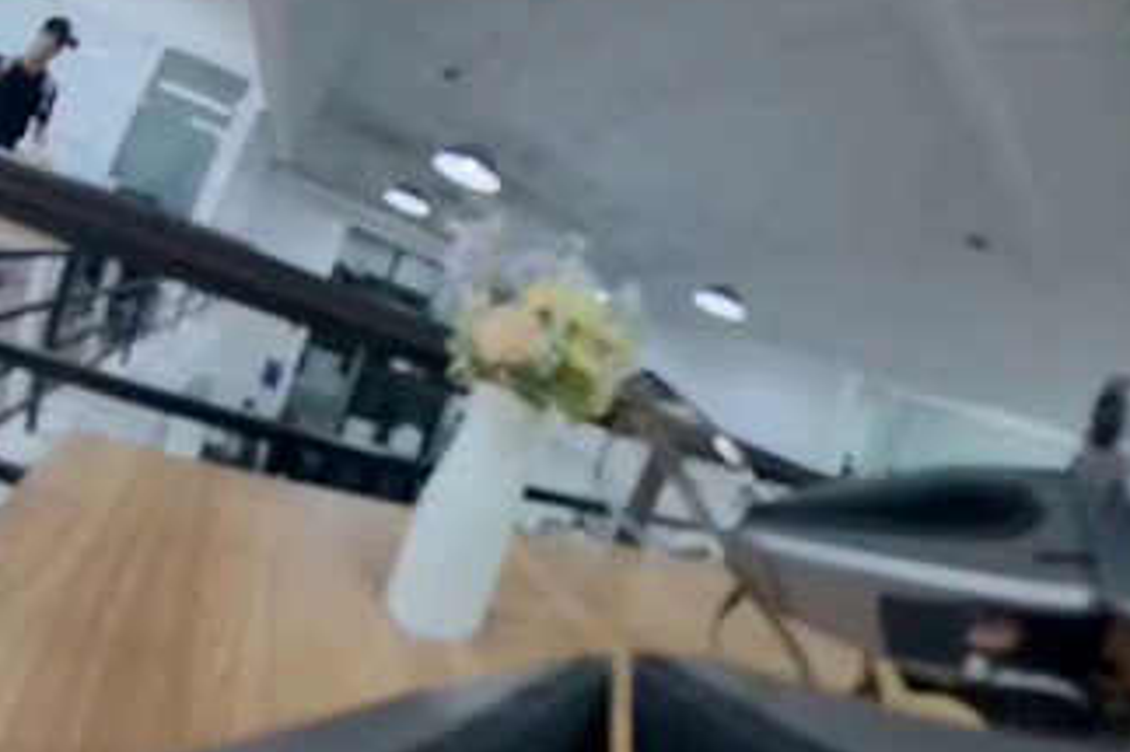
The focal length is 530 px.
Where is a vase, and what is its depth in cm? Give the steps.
Position in the image: (467, 508)
Endpoints: (421, 499), (510, 529)
Span in pixels = √((510 − 421)² + (529 − 499)²) = 94 px
Actual span ≈ 8.4 cm
Depth = focal length × actual span / span in pixels = 530 × 8.4 / 94 = 47.4 cm
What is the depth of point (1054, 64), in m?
2.14
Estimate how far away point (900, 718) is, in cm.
6.4
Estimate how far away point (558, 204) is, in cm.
581.7
